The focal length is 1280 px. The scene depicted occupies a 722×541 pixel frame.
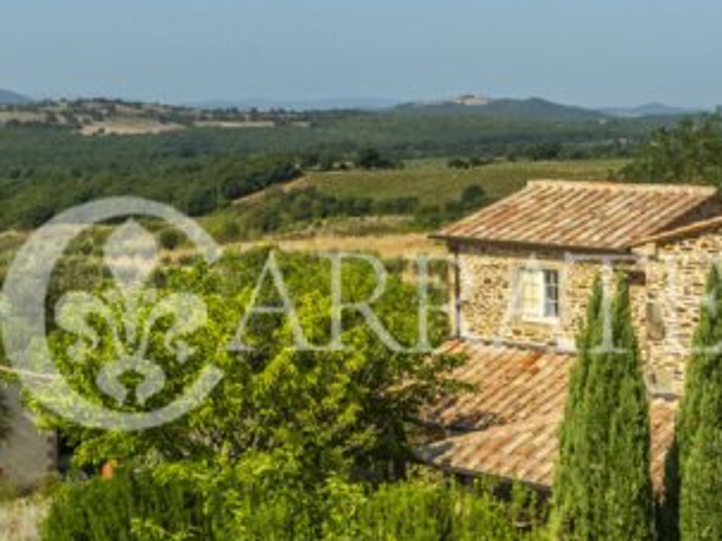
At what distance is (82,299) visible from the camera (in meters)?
22.2

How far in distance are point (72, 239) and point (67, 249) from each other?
11.9 ft

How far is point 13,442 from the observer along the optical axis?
25256 millimetres

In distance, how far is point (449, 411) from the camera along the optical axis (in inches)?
779

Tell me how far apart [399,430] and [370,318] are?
5.82ft

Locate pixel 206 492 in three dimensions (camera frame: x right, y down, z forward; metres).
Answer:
(-1.33, 1.93, 11.19)

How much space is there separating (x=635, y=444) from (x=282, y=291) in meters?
8.21

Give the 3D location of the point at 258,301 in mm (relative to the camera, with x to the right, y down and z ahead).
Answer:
(-1375, 437, 17687)

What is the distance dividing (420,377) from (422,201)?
198 feet

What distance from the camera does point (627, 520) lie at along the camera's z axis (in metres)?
10.2

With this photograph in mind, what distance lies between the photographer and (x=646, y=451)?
408 inches

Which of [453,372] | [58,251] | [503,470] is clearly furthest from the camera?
[58,251]

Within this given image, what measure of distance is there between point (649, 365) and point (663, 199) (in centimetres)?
560

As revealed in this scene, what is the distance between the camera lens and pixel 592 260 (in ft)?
71.6

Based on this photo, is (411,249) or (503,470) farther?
(411,249)

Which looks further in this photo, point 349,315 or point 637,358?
point 349,315

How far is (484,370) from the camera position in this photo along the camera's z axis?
21.4 metres

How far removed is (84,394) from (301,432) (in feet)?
9.78

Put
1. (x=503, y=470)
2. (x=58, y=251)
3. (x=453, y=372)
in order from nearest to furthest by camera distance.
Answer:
(x=503, y=470), (x=453, y=372), (x=58, y=251)

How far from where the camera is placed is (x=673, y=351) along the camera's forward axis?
1807 cm

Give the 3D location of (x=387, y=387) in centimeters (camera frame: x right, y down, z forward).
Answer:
(37, 161, 1755)

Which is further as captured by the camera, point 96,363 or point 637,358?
point 96,363

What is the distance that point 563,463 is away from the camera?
10594 millimetres
